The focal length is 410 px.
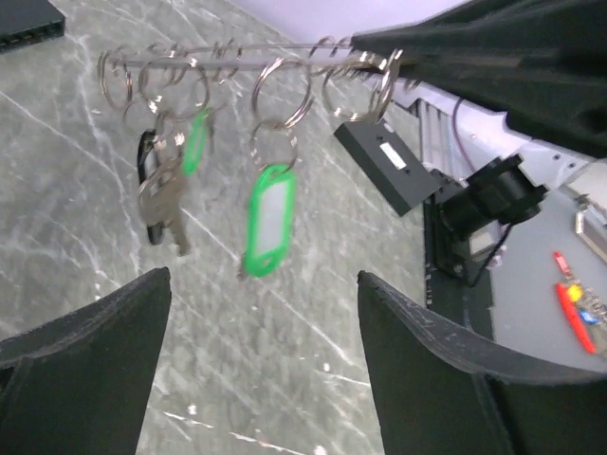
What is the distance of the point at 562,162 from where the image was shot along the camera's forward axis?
0.50 metres

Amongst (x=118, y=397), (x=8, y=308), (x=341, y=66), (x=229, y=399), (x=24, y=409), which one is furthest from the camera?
(x=229, y=399)

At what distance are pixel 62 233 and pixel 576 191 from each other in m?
1.07

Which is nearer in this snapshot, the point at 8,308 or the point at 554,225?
the point at 8,308

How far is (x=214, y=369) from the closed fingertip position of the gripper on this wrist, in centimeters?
24.1

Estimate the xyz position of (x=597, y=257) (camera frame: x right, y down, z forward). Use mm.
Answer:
(598, 61, 864)

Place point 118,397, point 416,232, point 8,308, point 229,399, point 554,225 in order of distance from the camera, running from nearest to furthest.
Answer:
point 118,397 < point 8,308 < point 229,399 < point 416,232 < point 554,225

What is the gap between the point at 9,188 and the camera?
1.110 ft

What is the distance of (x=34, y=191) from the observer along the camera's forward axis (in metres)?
0.35

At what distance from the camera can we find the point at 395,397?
0.10 metres

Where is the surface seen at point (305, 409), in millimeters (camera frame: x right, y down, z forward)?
(2, 170, 381)

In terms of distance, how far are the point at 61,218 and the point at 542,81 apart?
36.3 centimetres

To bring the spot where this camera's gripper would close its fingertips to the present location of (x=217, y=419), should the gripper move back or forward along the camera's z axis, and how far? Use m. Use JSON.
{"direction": "forward", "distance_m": 0.188}

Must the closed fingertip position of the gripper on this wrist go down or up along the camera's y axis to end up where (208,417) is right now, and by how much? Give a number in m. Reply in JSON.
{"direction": "down", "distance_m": 0.139}

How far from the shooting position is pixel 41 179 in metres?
0.36

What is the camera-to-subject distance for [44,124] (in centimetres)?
38.3

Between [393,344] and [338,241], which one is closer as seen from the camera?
[393,344]

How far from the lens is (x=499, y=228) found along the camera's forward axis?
64.4 centimetres

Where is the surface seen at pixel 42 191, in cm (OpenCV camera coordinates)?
(-23.4, -3.2, 35.1)

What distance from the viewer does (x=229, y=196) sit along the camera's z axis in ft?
1.50

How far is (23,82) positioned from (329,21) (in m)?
0.50

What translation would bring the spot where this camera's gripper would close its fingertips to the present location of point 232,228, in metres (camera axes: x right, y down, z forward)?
(-0.062, -0.017, 0.289)

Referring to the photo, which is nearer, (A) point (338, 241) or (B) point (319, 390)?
(B) point (319, 390)

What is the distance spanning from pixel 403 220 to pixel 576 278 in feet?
1.32

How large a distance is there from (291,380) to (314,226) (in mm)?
187

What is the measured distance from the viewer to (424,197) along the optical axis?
1.998ft

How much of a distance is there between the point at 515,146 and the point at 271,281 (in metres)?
0.67
